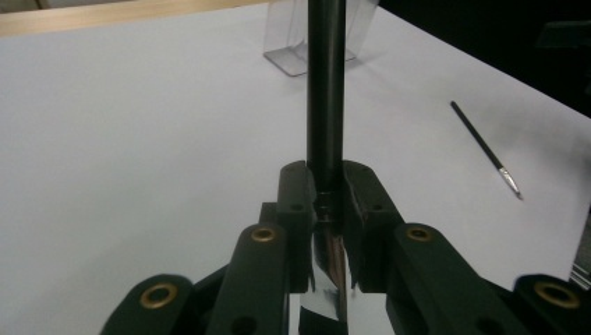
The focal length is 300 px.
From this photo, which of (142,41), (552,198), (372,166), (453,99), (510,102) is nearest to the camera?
(372,166)

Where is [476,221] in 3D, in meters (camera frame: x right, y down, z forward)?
(0.159, 0.047, 0.265)

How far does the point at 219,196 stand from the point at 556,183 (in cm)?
35.6

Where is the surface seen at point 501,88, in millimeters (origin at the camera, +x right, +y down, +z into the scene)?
(308, -119, 450)

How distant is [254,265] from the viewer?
61 millimetres

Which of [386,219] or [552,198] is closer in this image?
[386,219]

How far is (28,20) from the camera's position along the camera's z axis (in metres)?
0.357

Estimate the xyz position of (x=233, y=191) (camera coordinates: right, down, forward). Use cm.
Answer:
(-4.8, 1.8, 23.2)

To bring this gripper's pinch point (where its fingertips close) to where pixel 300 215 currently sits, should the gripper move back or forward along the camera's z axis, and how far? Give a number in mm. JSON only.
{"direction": "back", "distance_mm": 42}

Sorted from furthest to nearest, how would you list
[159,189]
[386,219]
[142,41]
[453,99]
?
1. [453,99]
2. [142,41]
3. [159,189]
4. [386,219]

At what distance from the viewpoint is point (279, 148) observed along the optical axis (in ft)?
0.896

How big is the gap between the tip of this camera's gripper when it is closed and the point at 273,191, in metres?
0.130

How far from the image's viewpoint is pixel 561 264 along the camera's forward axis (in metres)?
0.253

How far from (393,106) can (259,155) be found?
7.27 inches

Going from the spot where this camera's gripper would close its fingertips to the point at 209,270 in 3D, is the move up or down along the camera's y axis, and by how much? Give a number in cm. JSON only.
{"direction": "down", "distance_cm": 5.7}

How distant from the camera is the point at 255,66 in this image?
1.155ft

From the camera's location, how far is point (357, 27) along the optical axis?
366mm

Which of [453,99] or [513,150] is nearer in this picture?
[513,150]

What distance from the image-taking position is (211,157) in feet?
0.821

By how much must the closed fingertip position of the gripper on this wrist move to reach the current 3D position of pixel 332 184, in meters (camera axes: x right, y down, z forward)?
(0.001, -0.002, -0.025)

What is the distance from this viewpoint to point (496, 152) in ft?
1.115

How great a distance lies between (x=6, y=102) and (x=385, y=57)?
0.424 meters

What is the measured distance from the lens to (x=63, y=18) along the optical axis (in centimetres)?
37.4

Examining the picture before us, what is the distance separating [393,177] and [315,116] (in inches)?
8.48

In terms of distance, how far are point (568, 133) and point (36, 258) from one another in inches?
22.53

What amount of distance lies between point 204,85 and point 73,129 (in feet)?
0.398

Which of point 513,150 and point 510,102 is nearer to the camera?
point 513,150
